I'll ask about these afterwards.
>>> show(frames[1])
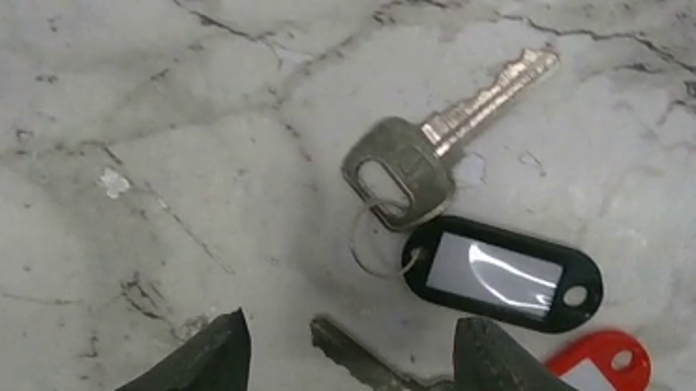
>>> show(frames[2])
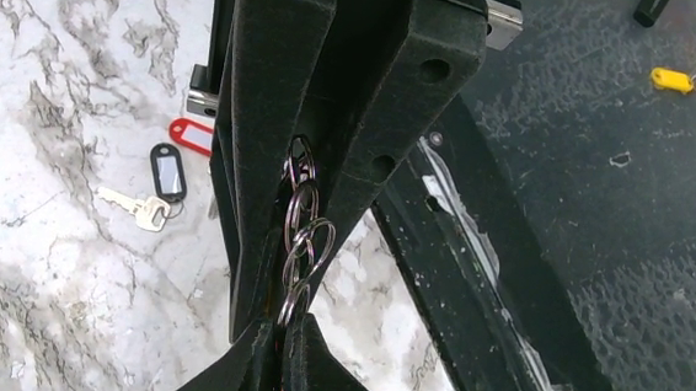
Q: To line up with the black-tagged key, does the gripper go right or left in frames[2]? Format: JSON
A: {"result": "left"}
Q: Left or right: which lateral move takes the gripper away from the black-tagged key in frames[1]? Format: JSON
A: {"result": "left"}
